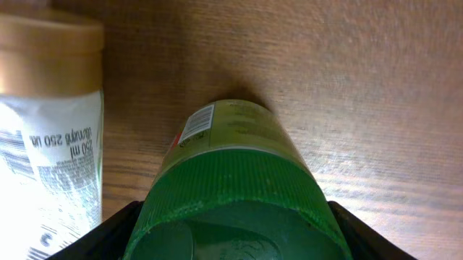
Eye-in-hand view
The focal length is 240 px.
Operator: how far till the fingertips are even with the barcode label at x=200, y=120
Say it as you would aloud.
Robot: Three centimetres.
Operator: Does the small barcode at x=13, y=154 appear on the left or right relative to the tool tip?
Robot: Left.
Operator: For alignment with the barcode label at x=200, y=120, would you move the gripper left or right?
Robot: Left.
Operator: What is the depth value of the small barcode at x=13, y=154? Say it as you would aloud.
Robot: Nine centimetres.
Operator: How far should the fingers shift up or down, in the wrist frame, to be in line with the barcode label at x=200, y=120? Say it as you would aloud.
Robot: Three centimetres up.
